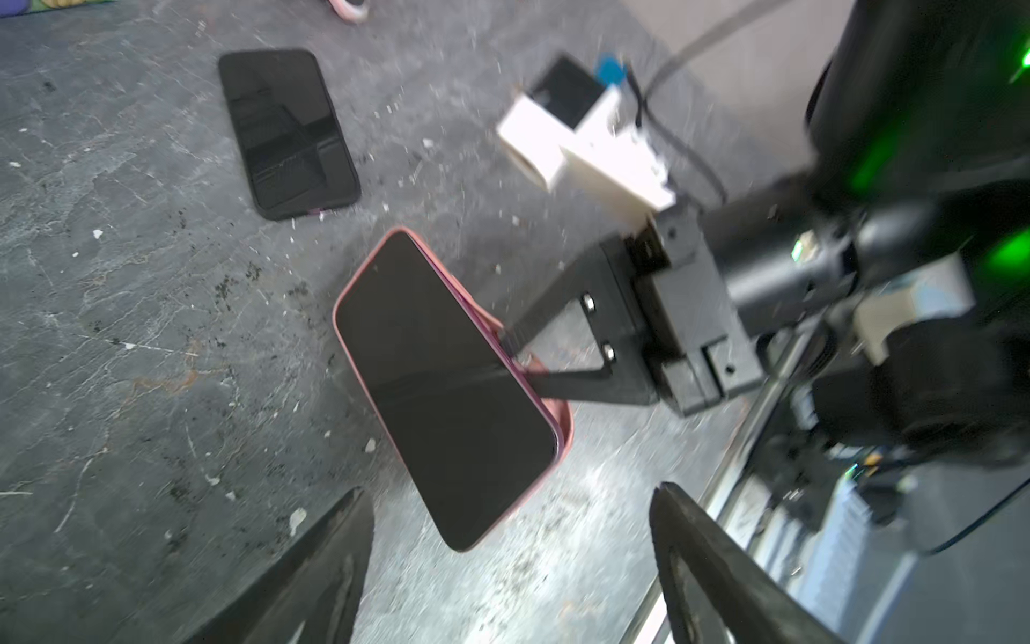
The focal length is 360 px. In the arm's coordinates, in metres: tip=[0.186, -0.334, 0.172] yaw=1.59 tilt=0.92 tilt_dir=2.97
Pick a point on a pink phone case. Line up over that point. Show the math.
Pink phone case: pixel (549, 405)
Going straight down, the gripper lands at: (471, 502)
Error right in the picture ≈ 0.033 m
Error up in the picture ≈ 0.037 m
Picture right, in the arm's axes = (cos(yaw), sin(yaw)) = (cos(1.59), sin(1.59)) = (-0.019, 1.000)
Picture up, in the arm's axes = (-sin(yaw), cos(yaw)) = (-1.000, -0.019)
Move = error right * picture right + error up * picture up = 0.033 * (-0.019, 1.000) + 0.037 * (-1.000, -0.019) = (-0.038, 0.032) m
Goal = tip + move = (0.186, -0.334) + (-0.038, 0.032) = (0.148, -0.302) m
Distance to move = sqrt((-0.038)^2 + 0.032^2) = 0.050 m
Already lined up (within 0.02 m)? 0.050 >= 0.02, so no
